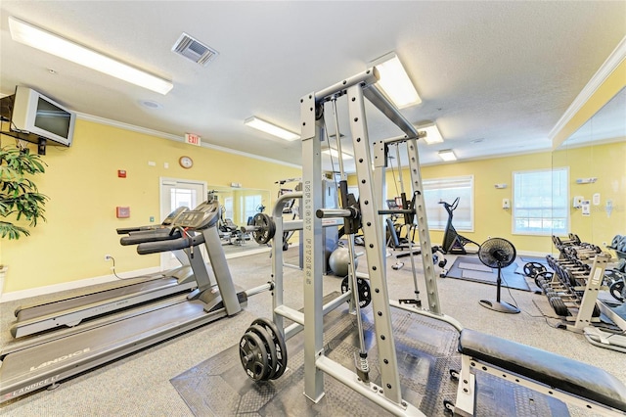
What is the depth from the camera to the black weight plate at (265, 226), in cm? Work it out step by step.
Opposite edges: (262, 212), (262, 244)
Physical span across the view ≈ 25.4 cm
Span in pixels = 244 - 212 = 32 px
Focal length ≈ 220 px
Depth = focal length · physical span / span in pixels = 220 · 25.4 / 32 = 174.6 cm
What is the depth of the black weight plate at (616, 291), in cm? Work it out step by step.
Opposite edges: (619, 279), (619, 301)
Physical span across the view ≈ 25.9 cm
Span in pixels = 301 - 279 = 22 px
Depth = focal length · physical span / span in pixels = 220 · 25.9 / 22 = 259.0 cm
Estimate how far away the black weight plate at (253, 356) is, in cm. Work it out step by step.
Opposite edges: (248, 332), (259, 381)
Physical span across the view ≈ 36.3 cm
Span in pixels = √((259 - 248)² + (381 - 332)²) = 50 px
Depth = focal length · physical span / span in pixels = 220 · 36.3 / 50 = 159.7 cm
